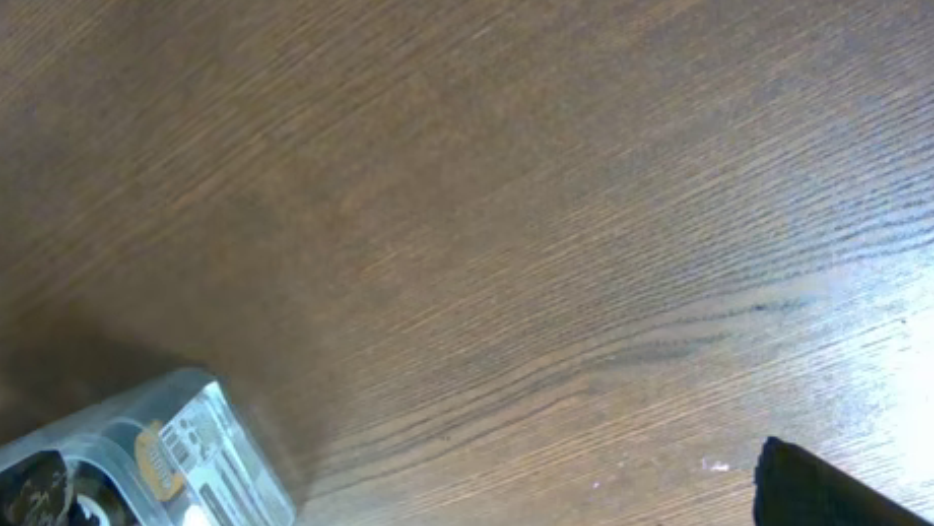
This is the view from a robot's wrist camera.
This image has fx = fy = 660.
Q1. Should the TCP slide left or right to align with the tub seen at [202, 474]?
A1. Left, no doubt.

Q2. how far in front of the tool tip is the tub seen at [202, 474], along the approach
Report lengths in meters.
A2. About 0.162 m along the axis.

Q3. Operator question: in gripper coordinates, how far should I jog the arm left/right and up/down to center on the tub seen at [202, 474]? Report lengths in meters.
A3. Move the gripper 0.088 m to the left and 0.152 m down.

